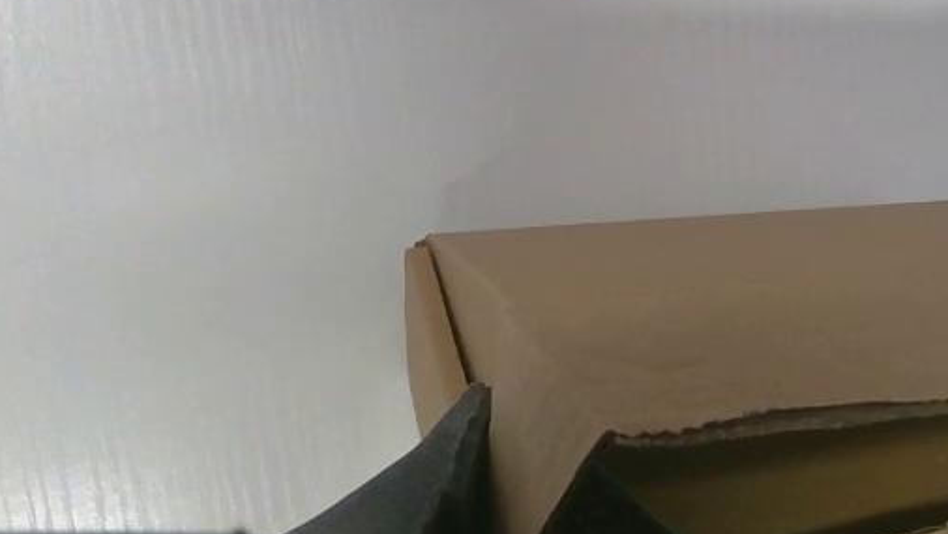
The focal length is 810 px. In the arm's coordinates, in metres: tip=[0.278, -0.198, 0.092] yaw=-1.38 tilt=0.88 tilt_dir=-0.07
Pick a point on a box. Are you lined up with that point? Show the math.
Box: at (885, 371)
Spot straight below the gripper: (432, 354)
Error right in the image ~ 0.028 m
Error up in the image ~ 0.013 m (measured in the arm's xy plane; from this camera angle, the point appears below the landing spot)
Image right, in the arm's axes = (cos(yaw), sin(yaw)) = (cos(-1.38), sin(-1.38)) = (0.190, -0.982)
Image up, in the arm's axes = (-sin(yaw), cos(yaw)) = (0.982, 0.190)
Move = error right * image right + error up * image up = 0.028 * (0.190, -0.982) + 0.013 * (0.982, 0.190) = (0.018, -0.025) m
New position = tip + move = (0.278, -0.198) + (0.018, -0.025) = (0.296, -0.223) m
Distance to move = sqrt(0.018**2 + (-0.025)**2) = 0.031 m
Lined up (within 0.02 m)? 0.031 >= 0.02, so no
